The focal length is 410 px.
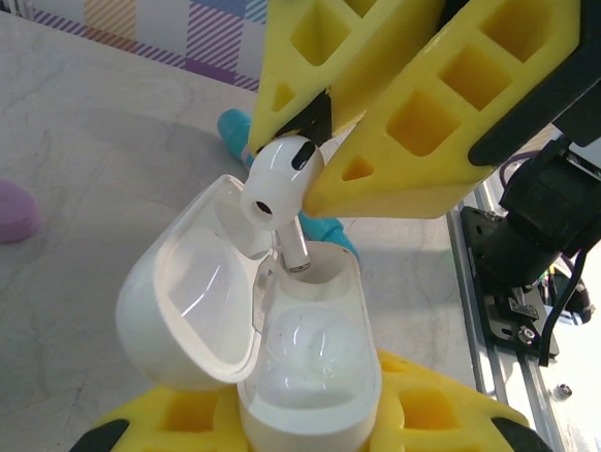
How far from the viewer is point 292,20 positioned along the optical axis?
0.274 feet

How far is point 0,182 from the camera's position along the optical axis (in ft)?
1.07

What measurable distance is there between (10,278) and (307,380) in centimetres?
31.7

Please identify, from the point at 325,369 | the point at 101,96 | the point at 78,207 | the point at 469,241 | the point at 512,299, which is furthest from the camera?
the point at 101,96

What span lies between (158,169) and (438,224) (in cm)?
32.4

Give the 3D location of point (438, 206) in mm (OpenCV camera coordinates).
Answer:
(30, -4, 86)

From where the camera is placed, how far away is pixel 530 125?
6.8 cm

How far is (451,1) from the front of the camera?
0.10 metres

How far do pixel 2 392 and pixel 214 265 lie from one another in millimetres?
254

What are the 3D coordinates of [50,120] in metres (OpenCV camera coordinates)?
(-0.274, -0.115, 0.442)

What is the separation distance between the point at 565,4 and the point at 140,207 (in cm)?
36.9

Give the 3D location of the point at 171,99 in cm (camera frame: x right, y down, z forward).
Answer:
(-17.0, -16.7, 53.6)

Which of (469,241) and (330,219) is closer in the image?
(330,219)

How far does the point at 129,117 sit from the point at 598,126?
48.0 centimetres

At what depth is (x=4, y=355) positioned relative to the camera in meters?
0.26

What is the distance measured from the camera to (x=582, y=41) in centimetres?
6.5

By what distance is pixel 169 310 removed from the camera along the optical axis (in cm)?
5.2

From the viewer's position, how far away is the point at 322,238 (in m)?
0.39

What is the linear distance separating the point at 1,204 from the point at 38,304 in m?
0.09

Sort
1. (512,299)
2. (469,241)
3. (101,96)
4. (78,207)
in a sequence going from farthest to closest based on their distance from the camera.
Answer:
(101,96)
(469,241)
(512,299)
(78,207)

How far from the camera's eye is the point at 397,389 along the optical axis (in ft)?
0.23

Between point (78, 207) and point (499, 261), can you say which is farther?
point (499, 261)

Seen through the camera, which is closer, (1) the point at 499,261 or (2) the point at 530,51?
(2) the point at 530,51
